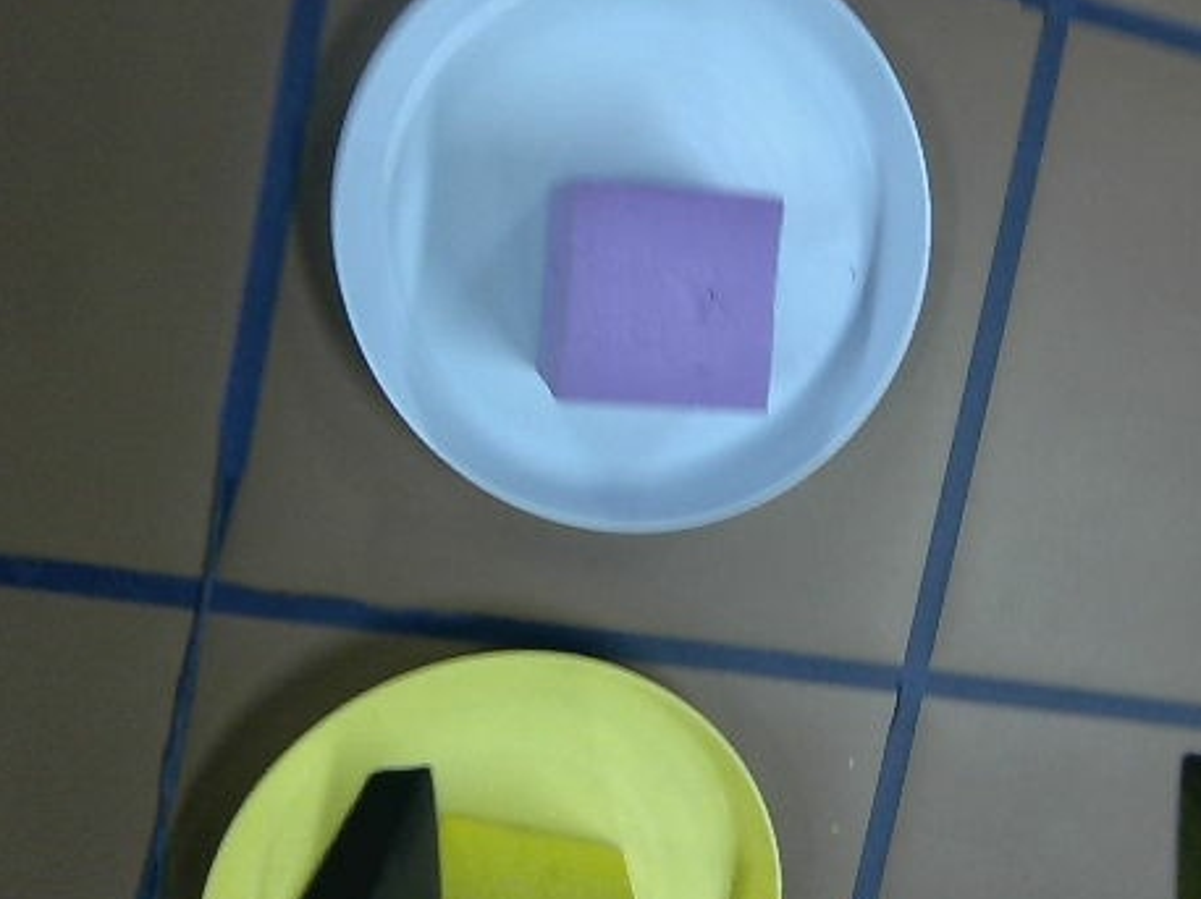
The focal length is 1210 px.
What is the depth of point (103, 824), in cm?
38.1
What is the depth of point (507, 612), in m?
0.403
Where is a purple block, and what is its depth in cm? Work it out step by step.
Position in the image: (659, 271)
Edge pixels: (653, 402), (668, 188)
Size in the image = √((668 − 653)² + (402 − 188)²) = 215 px
Actual size ≈ 6.2 cm
Distance from the camera = focal length × actual size / size in the image = 1210 × 6.2 / 215 = 34.9 cm
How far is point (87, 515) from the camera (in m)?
0.367
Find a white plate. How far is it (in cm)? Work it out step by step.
Position in the image: (601, 43)
Edge pixels: (334, 220), (929, 220)
Size in the image = 929 − 334 = 595 px
Actual size ≈ 19.3 cm
Distance from the camera = focal length × actual size / size in the image = 1210 × 19.3 / 595 = 39.2 cm
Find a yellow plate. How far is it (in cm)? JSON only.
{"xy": [554, 743], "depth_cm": 40.8}
